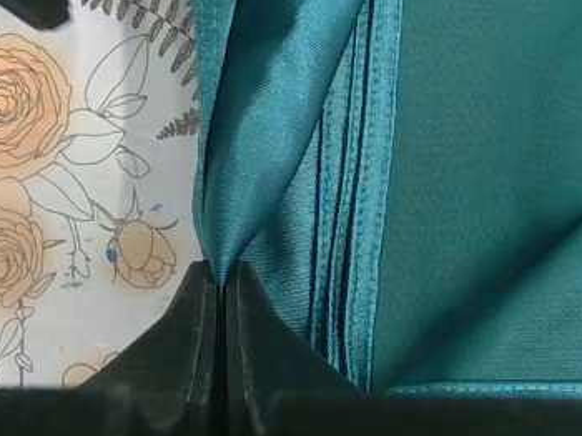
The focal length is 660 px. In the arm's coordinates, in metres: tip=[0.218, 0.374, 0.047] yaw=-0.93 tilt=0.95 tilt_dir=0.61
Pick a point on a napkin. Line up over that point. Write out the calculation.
Napkin: at (529, 87)
Spot straight below the gripper: (221, 272)
Offset right in the picture ~ 0.083 m
Offset up in the picture ~ 0.050 m
Picture right, in the arm's axes = (cos(yaw), sin(yaw)) = (cos(-0.93), sin(-0.93)) = (0.598, -0.802)
Picture up, in the arm's axes = (-sin(yaw), cos(yaw)) = (0.802, 0.598)
Move = offset right * picture right + offset up * picture up = 0.083 * (0.598, -0.802) + 0.050 * (0.802, 0.598) = (0.090, -0.037) m
Target = tip + move = (0.218, 0.374) + (0.090, -0.037) = (0.308, 0.337) m
Length of the move = sqrt(0.090**2 + (-0.037)**2) = 0.097 m
Lined up already (within 0.02 m)? 0.097 >= 0.02, so no
